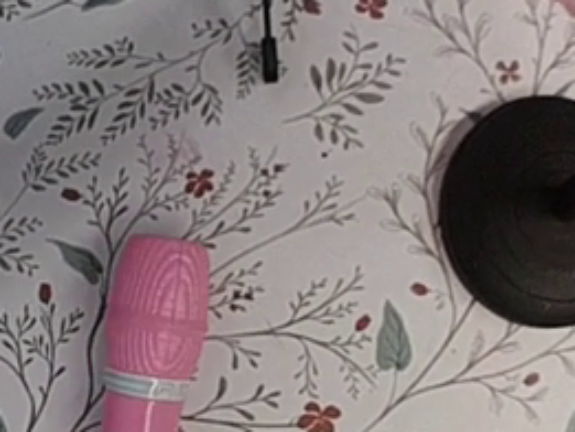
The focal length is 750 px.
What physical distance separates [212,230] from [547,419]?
18.8 centimetres

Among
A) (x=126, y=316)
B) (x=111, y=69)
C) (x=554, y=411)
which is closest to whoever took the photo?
(x=126, y=316)

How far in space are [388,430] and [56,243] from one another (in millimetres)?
183

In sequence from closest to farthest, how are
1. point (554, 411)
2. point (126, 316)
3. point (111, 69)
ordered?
point (126, 316), point (554, 411), point (111, 69)

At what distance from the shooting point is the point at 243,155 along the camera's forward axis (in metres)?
0.364

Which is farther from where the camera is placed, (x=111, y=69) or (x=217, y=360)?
(x=111, y=69)

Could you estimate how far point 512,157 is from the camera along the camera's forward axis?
0.351m

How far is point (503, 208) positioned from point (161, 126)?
170mm

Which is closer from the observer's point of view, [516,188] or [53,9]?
[516,188]

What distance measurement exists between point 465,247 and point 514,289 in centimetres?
3.0

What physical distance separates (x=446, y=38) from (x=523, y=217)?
10.0 centimetres

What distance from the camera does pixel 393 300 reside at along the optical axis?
353 millimetres

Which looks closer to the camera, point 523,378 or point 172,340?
point 172,340

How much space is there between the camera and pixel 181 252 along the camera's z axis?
31.6 centimetres

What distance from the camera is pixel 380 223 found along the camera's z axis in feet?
1.178

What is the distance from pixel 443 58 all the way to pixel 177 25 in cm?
13.8

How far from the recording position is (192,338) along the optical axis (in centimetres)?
31.6

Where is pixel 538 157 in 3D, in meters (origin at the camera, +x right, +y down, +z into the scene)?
(0.122, -0.025, 0.350)

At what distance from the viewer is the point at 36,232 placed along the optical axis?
1.168 ft

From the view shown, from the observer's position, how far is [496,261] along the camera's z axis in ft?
1.118

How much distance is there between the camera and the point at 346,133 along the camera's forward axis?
366mm

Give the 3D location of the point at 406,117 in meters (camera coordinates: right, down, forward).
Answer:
(0.059, -0.047, 0.367)

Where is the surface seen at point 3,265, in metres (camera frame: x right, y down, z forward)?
(-0.139, 0.027, 0.353)
